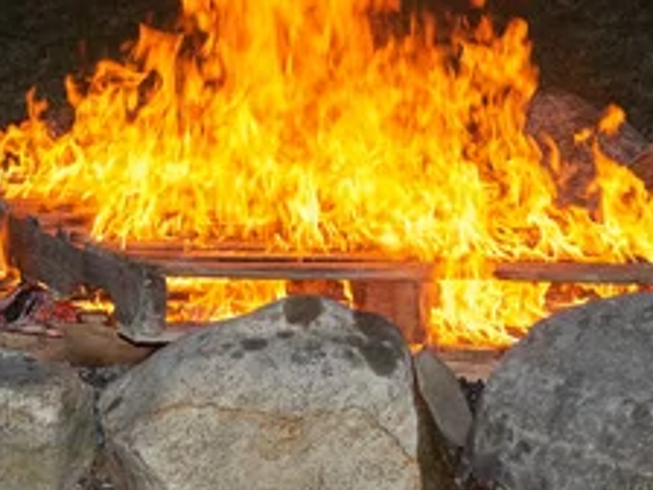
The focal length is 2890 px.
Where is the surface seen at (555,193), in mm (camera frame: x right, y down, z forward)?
(581, -129, 7343)

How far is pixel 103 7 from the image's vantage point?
11934mm

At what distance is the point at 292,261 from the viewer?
21.4ft

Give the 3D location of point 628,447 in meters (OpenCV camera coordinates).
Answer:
(0.61, 0.41, 5.90)

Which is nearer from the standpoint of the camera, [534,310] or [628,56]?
[534,310]

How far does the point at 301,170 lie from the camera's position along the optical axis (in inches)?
274

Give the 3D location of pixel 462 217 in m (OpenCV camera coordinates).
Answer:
(0.32, -0.07, 6.84)

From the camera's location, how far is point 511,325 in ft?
22.1

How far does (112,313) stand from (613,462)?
4.24ft

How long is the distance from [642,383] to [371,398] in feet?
1.94

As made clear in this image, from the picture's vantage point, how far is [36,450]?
5847 millimetres

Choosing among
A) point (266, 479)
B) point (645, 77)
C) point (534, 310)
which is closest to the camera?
point (266, 479)

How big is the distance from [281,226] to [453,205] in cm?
42

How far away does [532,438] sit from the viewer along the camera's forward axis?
5.97 meters

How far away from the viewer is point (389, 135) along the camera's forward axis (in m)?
7.16

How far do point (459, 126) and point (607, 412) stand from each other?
1496 millimetres

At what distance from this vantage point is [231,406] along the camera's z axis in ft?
18.8

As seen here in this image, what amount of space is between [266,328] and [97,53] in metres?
5.33

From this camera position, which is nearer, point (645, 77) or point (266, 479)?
point (266, 479)

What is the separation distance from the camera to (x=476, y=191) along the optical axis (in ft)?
22.7

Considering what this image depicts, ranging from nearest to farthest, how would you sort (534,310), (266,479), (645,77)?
(266,479)
(534,310)
(645,77)

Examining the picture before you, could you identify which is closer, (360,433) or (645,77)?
(360,433)

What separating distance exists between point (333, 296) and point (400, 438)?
93cm
